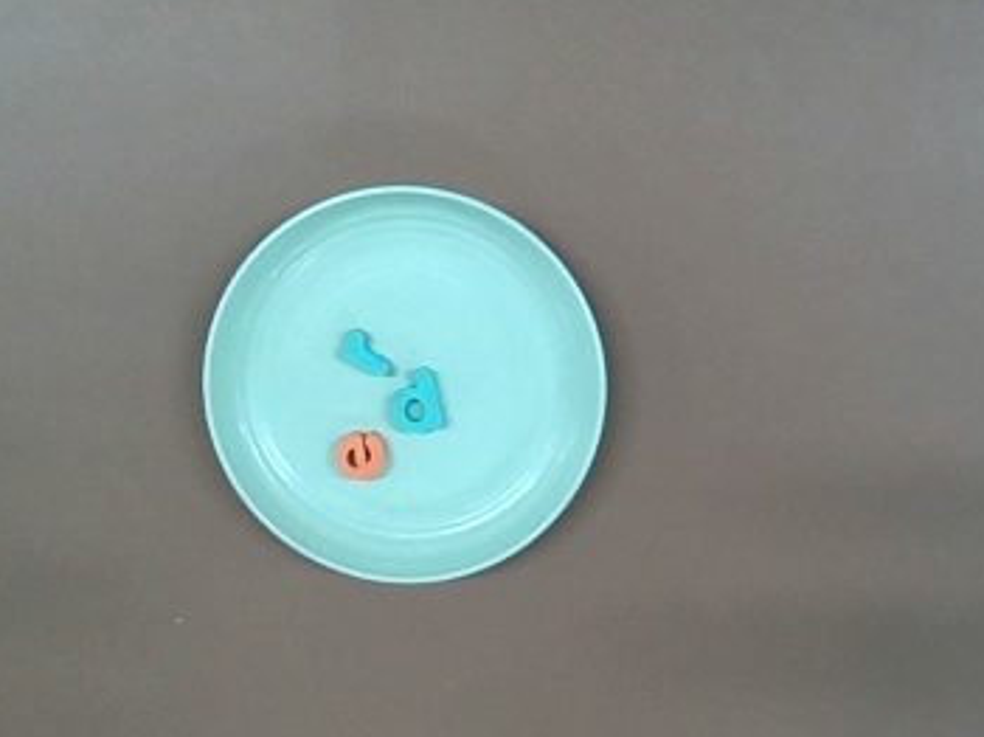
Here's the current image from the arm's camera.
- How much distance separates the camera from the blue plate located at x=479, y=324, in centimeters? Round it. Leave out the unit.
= 55
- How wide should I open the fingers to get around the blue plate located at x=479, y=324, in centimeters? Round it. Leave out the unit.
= 20
